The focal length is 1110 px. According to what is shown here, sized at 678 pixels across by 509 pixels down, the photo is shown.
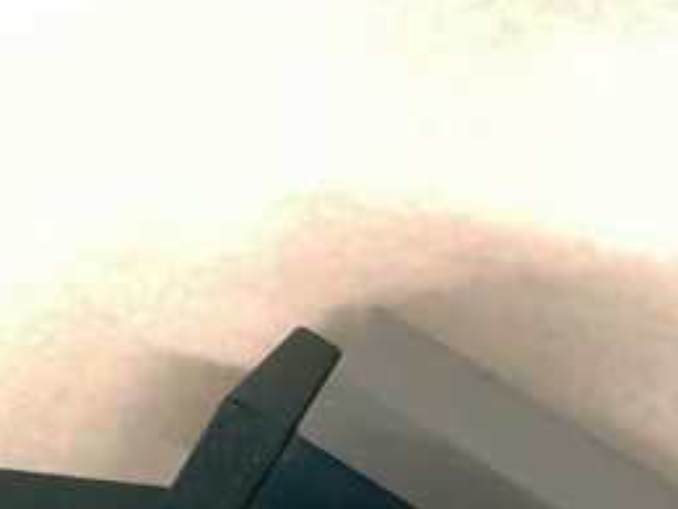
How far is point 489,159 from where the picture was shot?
23.3 centimetres

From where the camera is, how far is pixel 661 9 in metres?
0.229

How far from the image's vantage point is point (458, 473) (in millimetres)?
150

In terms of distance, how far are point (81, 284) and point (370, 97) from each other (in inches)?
2.93

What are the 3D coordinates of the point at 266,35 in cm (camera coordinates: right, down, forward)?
(-1.6, -4.5, 23.7)

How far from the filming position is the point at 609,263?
0.232 metres

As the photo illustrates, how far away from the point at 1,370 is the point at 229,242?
61 mm

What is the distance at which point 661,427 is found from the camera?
23.2 cm

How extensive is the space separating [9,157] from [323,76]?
2.81 inches

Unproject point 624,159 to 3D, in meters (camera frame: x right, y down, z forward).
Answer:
(0.056, -0.018, 0.231)

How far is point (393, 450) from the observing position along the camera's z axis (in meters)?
0.151

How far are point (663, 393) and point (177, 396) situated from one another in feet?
0.335

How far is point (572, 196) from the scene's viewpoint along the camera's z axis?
0.761ft

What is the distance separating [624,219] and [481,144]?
0.032m

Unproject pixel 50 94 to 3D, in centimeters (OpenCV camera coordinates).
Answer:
(-6.3, -3.5, 24.2)

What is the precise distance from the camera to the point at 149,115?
0.240m

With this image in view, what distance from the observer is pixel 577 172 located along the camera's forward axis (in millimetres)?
232

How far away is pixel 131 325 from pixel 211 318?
18mm
